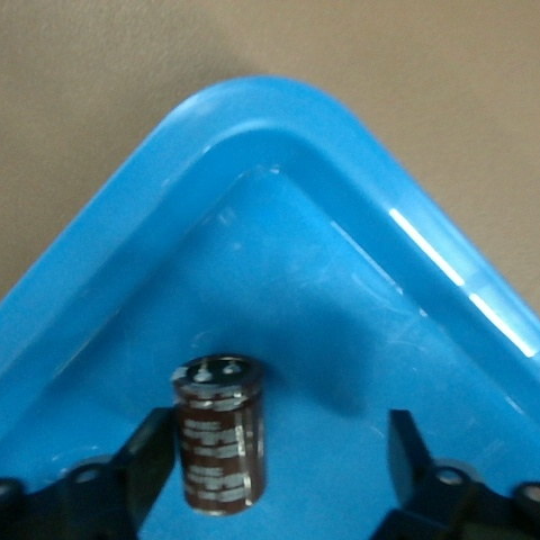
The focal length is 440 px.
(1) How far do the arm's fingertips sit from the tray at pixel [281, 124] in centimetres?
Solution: 11.3 cm.
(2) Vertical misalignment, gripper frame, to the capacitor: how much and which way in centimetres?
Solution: Up: 1.8 cm.
